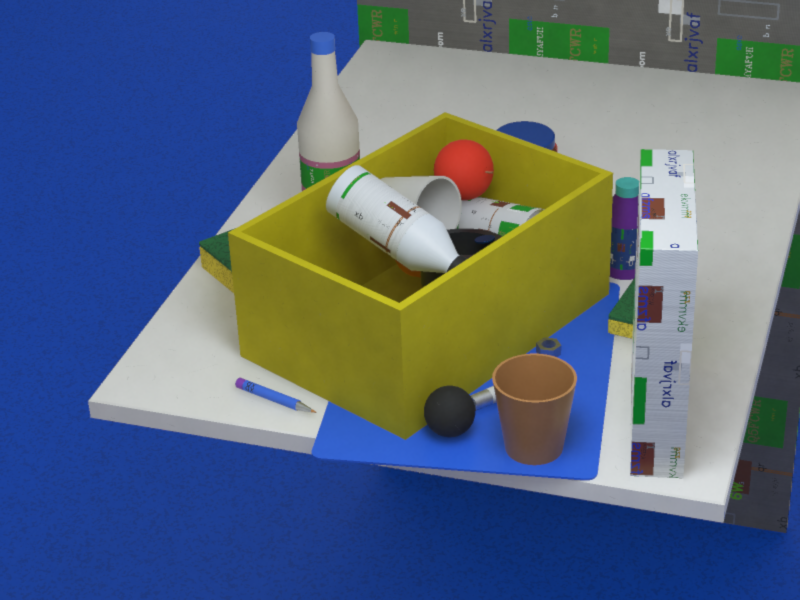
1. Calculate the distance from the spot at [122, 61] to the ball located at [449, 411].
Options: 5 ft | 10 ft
10 ft
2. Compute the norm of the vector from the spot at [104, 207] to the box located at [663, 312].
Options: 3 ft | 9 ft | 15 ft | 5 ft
9 ft
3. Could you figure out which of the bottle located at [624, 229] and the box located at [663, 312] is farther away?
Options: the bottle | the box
the bottle
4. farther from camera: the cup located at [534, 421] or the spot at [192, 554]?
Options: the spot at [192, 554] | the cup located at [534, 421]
the spot at [192, 554]
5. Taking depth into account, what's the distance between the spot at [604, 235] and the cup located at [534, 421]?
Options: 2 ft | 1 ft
1 ft
